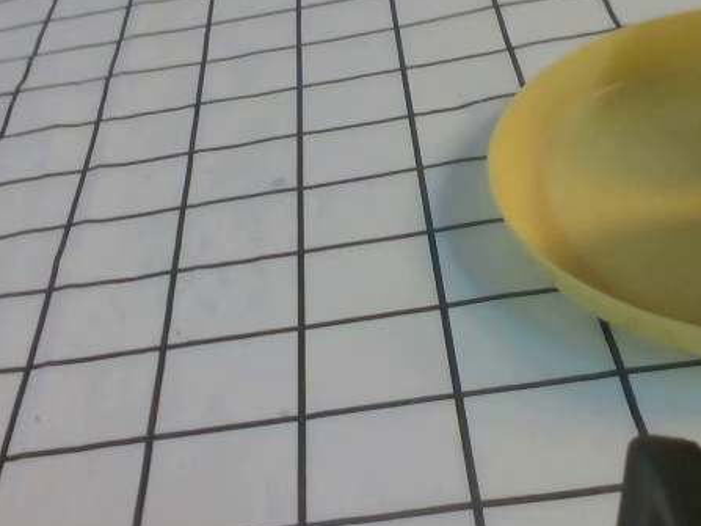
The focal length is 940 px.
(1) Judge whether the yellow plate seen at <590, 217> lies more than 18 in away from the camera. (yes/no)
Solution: no
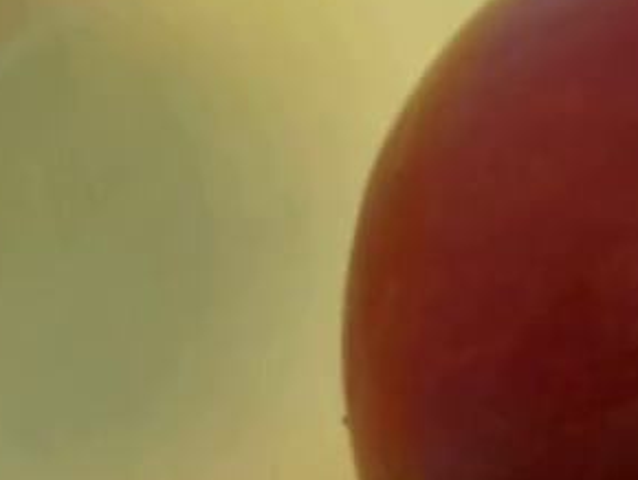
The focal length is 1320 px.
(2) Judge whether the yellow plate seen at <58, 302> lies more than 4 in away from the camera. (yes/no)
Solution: yes
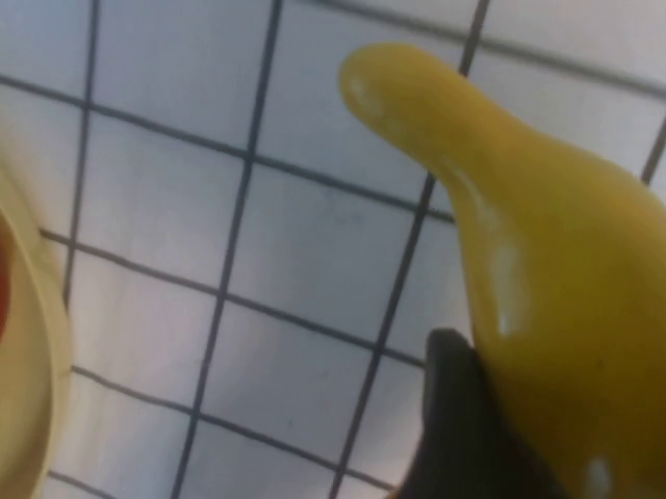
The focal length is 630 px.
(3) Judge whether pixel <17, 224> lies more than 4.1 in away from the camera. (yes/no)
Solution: yes
